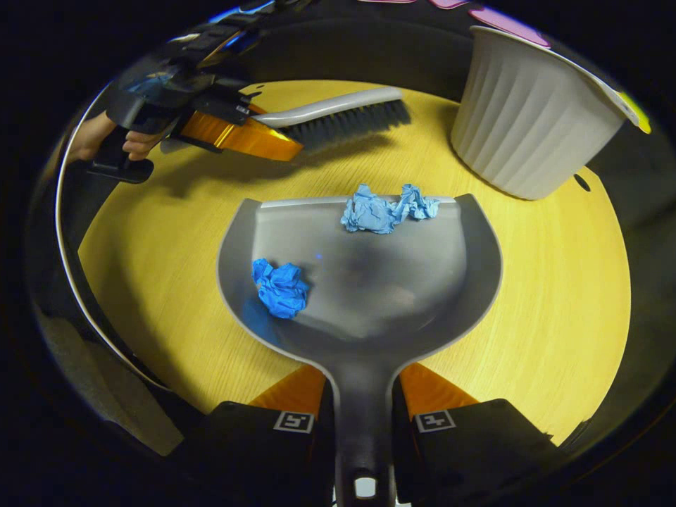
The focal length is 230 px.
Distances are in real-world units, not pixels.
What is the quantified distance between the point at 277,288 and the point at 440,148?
0.940 ft

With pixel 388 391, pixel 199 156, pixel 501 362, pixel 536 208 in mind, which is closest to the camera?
pixel 388 391

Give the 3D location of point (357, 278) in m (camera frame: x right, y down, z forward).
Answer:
(0.015, 0.022, 0.170)

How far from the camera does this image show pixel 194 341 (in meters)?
0.174

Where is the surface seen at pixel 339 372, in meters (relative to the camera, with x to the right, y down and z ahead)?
(0.000, 0.076, 0.111)

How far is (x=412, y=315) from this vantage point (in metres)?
0.152

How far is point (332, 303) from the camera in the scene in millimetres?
164

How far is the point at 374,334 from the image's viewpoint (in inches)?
5.86

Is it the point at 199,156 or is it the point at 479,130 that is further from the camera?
the point at 199,156

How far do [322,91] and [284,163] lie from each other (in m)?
0.292

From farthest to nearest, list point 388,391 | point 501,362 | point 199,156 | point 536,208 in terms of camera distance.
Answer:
point 199,156, point 536,208, point 501,362, point 388,391

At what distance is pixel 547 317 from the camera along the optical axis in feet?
0.479

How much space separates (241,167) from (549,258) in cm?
41.3

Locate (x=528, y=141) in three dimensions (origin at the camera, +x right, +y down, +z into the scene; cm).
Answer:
(17.4, -12.3, 12.8)

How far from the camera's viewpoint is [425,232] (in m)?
0.174

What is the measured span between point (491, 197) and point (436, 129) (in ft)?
0.542

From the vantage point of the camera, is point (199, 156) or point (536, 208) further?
point (199, 156)

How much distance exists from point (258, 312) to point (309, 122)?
0.596 feet

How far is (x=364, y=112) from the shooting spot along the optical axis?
16.9 cm

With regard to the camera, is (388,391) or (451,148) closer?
(388,391)

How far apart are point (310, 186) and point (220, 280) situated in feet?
0.517

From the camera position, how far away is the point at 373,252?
0.175m

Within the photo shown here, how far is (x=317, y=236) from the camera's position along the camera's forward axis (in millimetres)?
184
